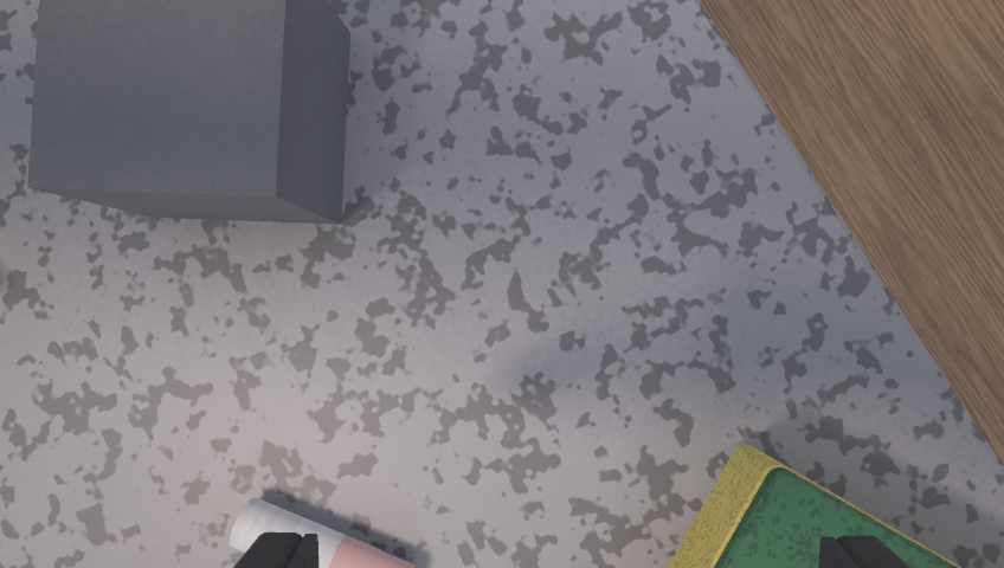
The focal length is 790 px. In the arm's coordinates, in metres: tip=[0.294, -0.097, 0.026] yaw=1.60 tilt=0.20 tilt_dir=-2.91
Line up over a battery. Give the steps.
Battery: at (330, 540)
Where the gripper would land: (557, 458)
Error right in the image ≈ -0.063 m
Error up in the image ≈ -0.021 m
Image right, in the arm's axes = (cos(yaw), sin(yaw)) = (cos(1.60), sin(1.60)) = (-0.029, 1.000)
Image up, in the arm's axes = (-sin(yaw), cos(yaw)) = (-1.000, -0.029)
Move = error right × image right + error up × image up = -0.063 × (-0.029, 1.000) + (-0.021) × (-1.000, -0.029) = (0.023, -0.062) m
New position = tip + move = (0.294, -0.097) + (0.023, -0.062) = (0.317, -0.159) m
Length of the move = √(0.023² + (-0.062)²) = 0.066 m
Lined up already (within 0.02 m)? 0.066 ≥ 0.02, so no
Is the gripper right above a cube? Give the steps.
Cube: at (193, 108)
Where the gripper would land: (557, 458)
Error right in the image ≈ -0.081 m
Error up in the image ≈ 0.087 m
Image right, in the arm's axes = (cos(yaw), sin(yaw)) = (cos(1.60), sin(1.60)) = (-0.029, 1.000)
Image up, in the arm's axes = (-sin(yaw), cos(yaw)) = (-1.000, -0.029)
Move = error right × image right + error up × image up = -0.081 × (-0.029, 1.000) + 0.087 × (-1.000, -0.029) = (-0.085, -0.084) m
New position = tip + move = (0.294, -0.097) + (-0.085, -0.084) = (0.209, -0.181) m
Length of the move = √((-0.085)² + (-0.084)²) = 0.120 m
Lined up (within 0.02 m)? 0.120 ≥ 0.02, so no
